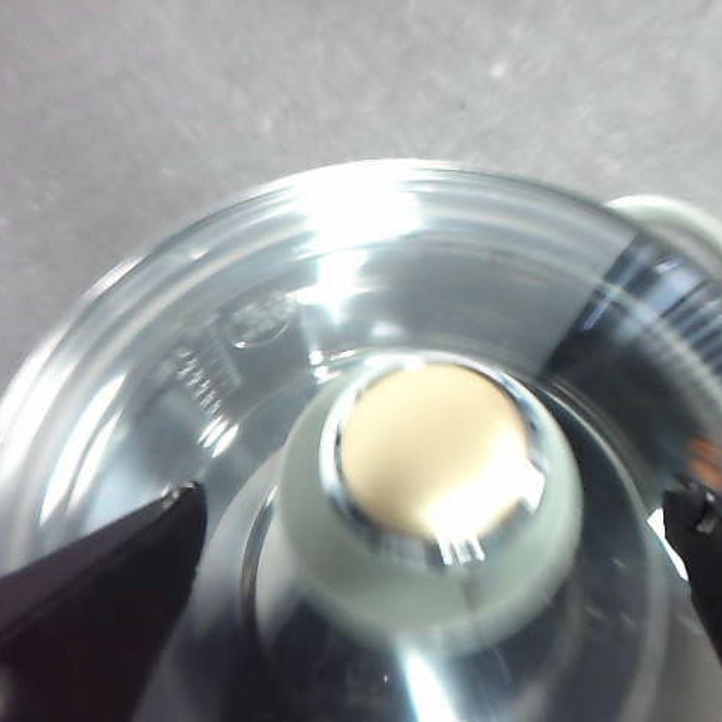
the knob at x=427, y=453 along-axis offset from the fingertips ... 0.4 inches.
